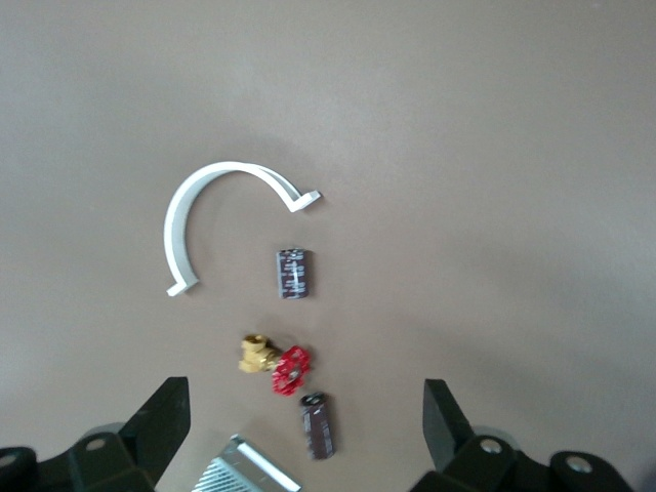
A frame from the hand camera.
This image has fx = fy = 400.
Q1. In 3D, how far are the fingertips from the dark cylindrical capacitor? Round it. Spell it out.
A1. Twenty-seven centimetres

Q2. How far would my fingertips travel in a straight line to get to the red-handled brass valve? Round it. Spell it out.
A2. Twenty-three centimetres

